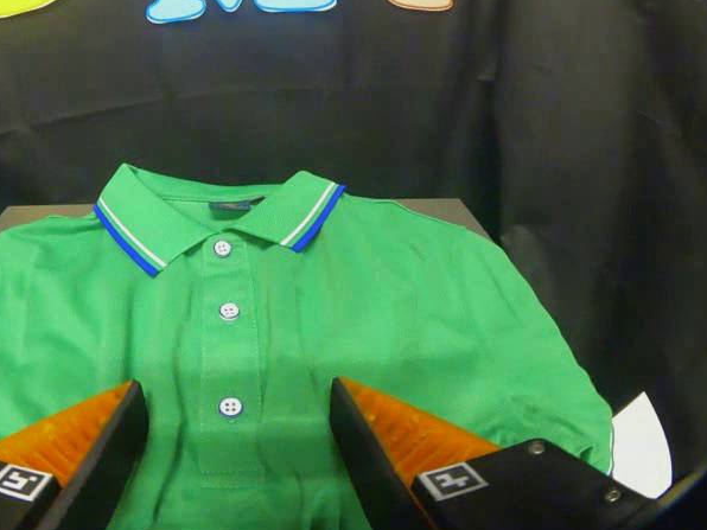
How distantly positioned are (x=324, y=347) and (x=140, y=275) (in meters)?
0.121

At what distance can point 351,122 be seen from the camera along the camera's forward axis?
2.522 ft

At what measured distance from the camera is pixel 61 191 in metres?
0.623

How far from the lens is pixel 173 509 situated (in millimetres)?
107

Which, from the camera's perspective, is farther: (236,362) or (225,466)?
(236,362)

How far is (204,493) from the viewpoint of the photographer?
116 mm

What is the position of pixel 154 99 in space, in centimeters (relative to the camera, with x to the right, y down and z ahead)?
(-36.2, -36.4, 60.3)

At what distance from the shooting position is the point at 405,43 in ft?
2.226

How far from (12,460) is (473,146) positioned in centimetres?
99.6

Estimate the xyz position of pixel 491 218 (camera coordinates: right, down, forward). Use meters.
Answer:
(0.363, -0.125, 0.958)

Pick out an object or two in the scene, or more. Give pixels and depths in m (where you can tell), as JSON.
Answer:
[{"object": "table", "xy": [428, 209]}, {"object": "green shirt", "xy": [239, 357], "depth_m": 0.171}]

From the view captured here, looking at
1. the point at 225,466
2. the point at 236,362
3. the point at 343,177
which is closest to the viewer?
the point at 225,466

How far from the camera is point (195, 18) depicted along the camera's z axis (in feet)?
1.738

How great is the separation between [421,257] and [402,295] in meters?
0.046

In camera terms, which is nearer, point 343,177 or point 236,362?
point 236,362

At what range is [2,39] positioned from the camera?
1.235ft

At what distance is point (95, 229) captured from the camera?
0.770ft

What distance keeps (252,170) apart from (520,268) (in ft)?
2.202
